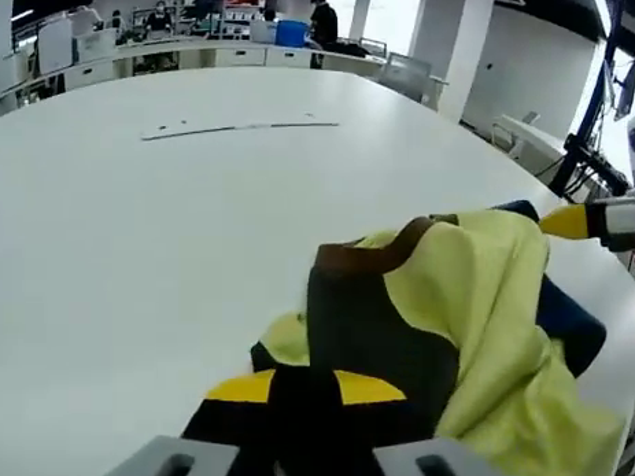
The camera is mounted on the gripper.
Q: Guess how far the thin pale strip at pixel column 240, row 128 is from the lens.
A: approx. 371 mm
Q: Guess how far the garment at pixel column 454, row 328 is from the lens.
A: approx. 132 mm
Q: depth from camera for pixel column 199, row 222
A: approx. 221 mm
